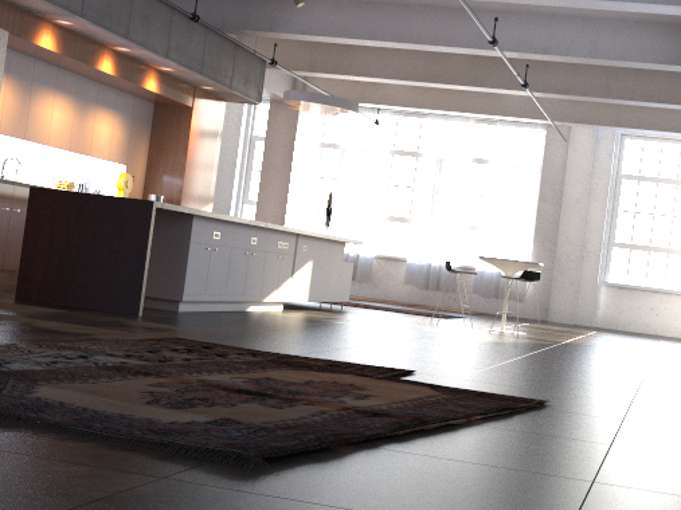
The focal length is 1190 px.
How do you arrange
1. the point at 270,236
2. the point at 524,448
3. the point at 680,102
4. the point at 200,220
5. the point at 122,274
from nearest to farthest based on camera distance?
the point at 524,448 → the point at 122,274 → the point at 200,220 → the point at 270,236 → the point at 680,102

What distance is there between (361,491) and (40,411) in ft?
4.25

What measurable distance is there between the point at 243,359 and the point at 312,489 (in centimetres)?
361

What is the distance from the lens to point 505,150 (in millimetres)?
22984

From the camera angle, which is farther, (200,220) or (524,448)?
(200,220)

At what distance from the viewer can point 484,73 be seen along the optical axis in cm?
1749

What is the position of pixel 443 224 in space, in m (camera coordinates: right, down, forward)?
(2.03, -0.59, 23.17)

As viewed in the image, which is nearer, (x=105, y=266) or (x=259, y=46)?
(x=105, y=266)

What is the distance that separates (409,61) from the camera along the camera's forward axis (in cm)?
1783

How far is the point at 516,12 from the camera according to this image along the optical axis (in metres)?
14.5

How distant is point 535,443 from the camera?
4.89m

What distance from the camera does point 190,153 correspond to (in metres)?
16.0

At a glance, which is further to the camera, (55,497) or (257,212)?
(257,212)

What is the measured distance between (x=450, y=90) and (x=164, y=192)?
6.54 m

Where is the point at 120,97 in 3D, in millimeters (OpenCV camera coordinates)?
(-2748, -1980, 15134)

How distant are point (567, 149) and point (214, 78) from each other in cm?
952

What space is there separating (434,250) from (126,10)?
11.4m

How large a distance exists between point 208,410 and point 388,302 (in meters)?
17.5

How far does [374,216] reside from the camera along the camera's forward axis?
23572mm

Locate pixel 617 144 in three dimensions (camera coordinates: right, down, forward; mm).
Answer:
(5326, -2135, 22563)

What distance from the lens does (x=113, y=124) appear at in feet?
49.4

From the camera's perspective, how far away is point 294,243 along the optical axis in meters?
14.0

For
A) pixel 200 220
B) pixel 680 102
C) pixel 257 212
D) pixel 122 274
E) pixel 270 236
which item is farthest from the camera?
pixel 257 212
